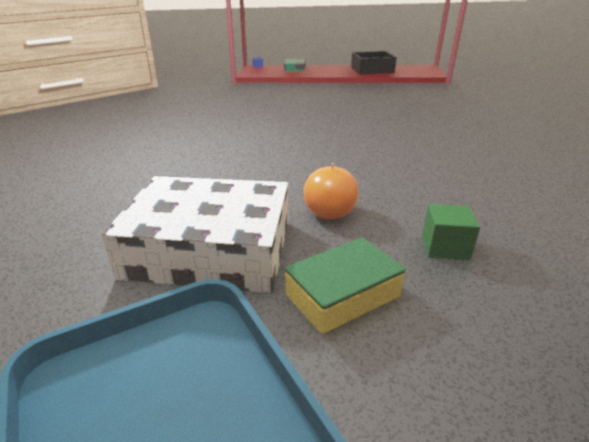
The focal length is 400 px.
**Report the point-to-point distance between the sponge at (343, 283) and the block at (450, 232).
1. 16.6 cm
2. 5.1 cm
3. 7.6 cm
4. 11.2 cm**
1.

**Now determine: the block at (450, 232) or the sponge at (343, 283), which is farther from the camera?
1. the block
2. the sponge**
1.

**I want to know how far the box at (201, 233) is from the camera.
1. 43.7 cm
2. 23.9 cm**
1.

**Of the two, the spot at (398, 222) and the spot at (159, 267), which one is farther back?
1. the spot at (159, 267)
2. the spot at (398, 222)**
2.

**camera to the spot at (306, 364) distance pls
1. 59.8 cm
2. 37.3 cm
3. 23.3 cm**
2.

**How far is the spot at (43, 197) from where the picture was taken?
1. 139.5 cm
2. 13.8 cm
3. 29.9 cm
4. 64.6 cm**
4.

